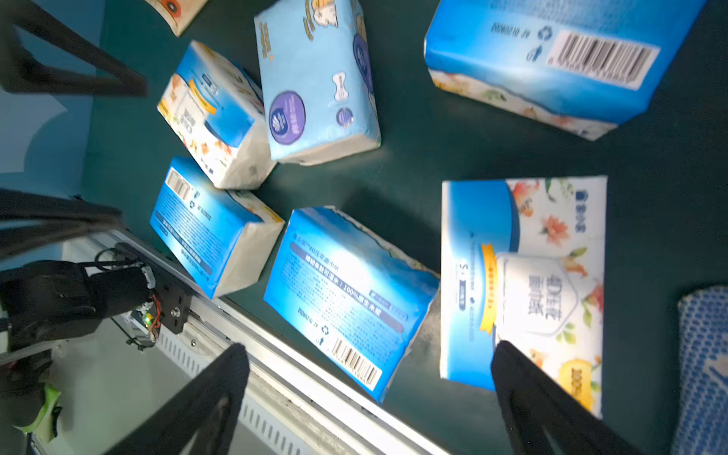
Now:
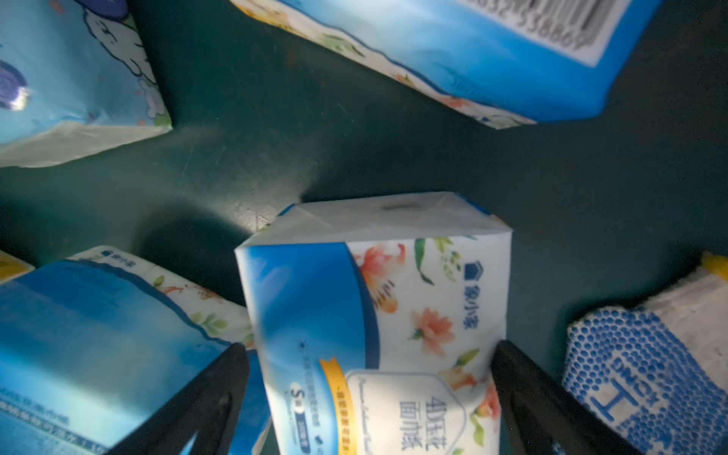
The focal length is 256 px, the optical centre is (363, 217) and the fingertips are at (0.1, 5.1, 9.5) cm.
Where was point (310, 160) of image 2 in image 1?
[457, 164]
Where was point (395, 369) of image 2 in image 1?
[528, 253]
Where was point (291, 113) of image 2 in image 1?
[450, 138]
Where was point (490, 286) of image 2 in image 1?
[593, 206]
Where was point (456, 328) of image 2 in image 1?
[570, 231]
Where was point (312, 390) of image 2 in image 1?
[473, 265]
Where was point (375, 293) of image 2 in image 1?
[520, 205]
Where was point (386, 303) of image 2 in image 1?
[526, 211]
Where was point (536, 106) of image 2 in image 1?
[610, 113]
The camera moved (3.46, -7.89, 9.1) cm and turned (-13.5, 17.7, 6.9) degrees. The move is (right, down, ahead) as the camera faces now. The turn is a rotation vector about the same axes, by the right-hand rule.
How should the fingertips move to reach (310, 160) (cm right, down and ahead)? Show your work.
Match in image 1: (457, 164)
Lens distortion: small
With the camera's turn undone = (457, 164) rotated by (13.5, -17.7, -6.9) degrees = (367, 95)
Parallax in y = 95 - 160 = -65 px
Pixels from centre = 95 - 217 = -122 px
Depth = (focal length * move down - pixels from centre * move ahead) / parallax = (256 * (-7.89) - (-122) * 9.1) / (-65) = (-2019.84 - (-1110.2)) / (-65) = -909.64 / (-65) = 14.0 cm
Right of the camera ~ -2.9 cm
Down from the camera ~ -2.9 cm
Offset = (right, down, depth) - fingertips = (-2.9, -2.9, 14.0) - (0.1, 5.1, 9.5) = (-3.0, -8.0, 4.5) cm
Between the fingers? no
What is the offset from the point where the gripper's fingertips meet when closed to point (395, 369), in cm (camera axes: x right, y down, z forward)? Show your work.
Match in image 1: (528, 253)
Lens distortion: small
With the camera's turn undone = (528, 253) rotated by (13.5, -17.7, -6.9) degrees = (432, 178)
Parallax in y = 178 - 369 = -191 px
Pixels from centre = 178 - 217 = -39 px
Depth = (focal length * move down - pixels from centre * move ahead) / parallax = (256 * (-7.89) - (-39) * 9.1) / (-191) = (-2019.84 - (-354.9)) / (-191) = -1664.94 / (-191) = 8.7 cm
Right of the camera ~ 1.1 cm
Down from the camera ~ 4.8 cm
Offset = (right, down, depth) - fingertips = (1.1, 4.8, 8.7) - (0.1, 5.1, 9.5) = (1.0, -0.3, -0.8) cm
Between the fingers? yes
